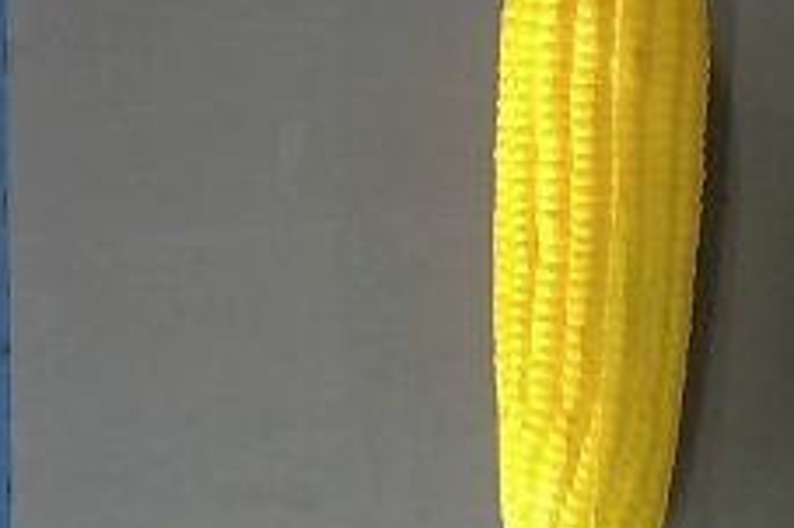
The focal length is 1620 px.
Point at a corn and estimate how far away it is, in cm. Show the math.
Position in the image: (603, 19)
Endpoints: (493, 312), (689, 322)
Size in the image = √((689 - 493)² + (322 - 312)²) = 196 px
Actual size ≈ 4.8 cm
Depth = focal length · actual size / size in the image = 1620 · 4.8 / 196 = 39.7 cm
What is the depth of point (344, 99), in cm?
42.8
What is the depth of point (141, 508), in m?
0.436
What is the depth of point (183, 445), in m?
0.435
